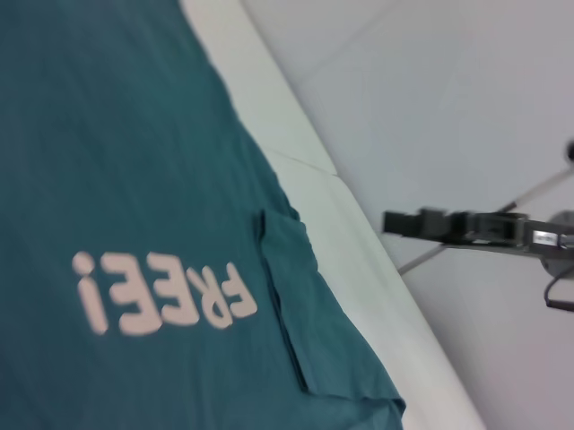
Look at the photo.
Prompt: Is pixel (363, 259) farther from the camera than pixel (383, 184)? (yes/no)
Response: no

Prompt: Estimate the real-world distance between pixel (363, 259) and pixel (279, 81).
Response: approximately 36.7 centimeters

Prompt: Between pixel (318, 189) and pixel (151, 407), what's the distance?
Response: approximately 51.3 centimeters

